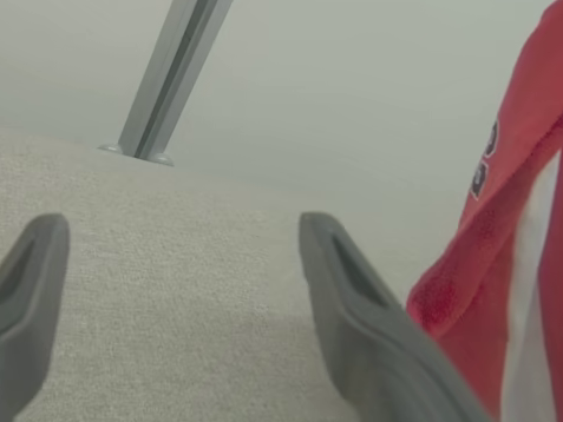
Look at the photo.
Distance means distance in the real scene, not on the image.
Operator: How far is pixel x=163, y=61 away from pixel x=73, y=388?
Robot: roughly 53.4 centimetres
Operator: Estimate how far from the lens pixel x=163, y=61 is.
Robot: roughly 69.2 centimetres
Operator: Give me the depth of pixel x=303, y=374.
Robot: roughly 30.9 centimetres
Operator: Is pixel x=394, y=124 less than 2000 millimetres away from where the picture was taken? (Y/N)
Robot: Y
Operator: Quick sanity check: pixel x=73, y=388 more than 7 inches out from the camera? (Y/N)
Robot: Y
